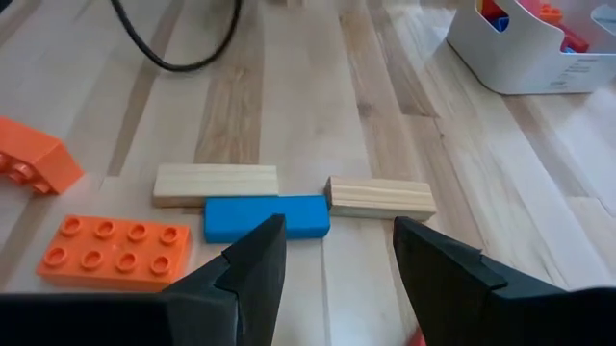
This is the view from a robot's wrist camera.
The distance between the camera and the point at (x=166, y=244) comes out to 0.16 meters.
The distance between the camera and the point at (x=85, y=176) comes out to 0.20 meters.
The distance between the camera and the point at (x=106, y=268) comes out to 0.15 meters.
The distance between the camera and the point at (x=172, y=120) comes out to 0.24 meters.
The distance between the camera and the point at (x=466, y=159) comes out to 0.28 meters.
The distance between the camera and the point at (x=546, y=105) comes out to 0.36 meters.
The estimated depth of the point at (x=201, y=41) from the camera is 0.30 meters.
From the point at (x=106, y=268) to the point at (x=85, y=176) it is 0.08 meters.
